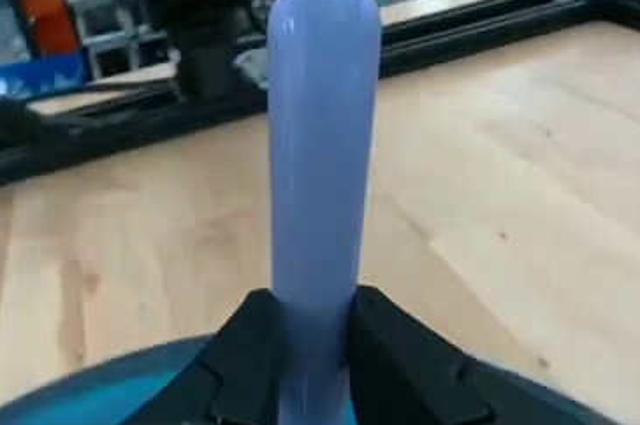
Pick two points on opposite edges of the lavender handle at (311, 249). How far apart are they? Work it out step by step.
Actual size ≈ 1.5 cm
Edge pixels: (271, 249), (361, 249)
Size in the image = 361 - 271 = 90 px
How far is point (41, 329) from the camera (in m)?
0.301
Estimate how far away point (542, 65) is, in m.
0.457
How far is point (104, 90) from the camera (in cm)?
56.7
